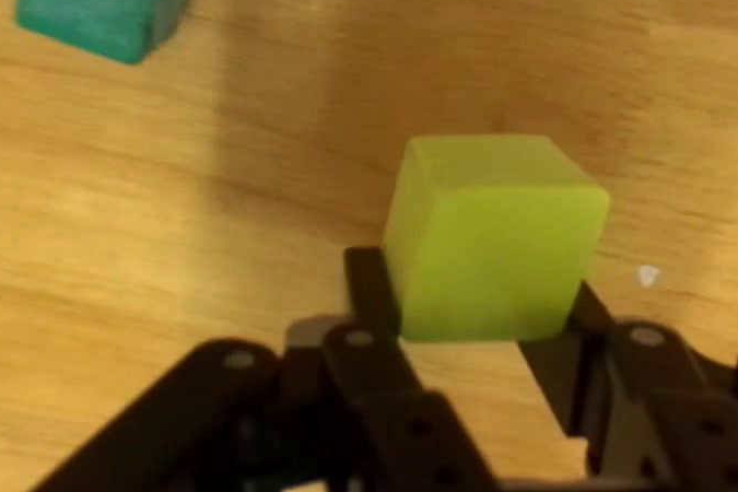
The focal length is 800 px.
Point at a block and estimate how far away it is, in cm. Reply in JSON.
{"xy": [499, 209], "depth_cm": 13.5}
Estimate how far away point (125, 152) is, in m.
0.221
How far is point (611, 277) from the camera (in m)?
0.227
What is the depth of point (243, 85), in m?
0.212
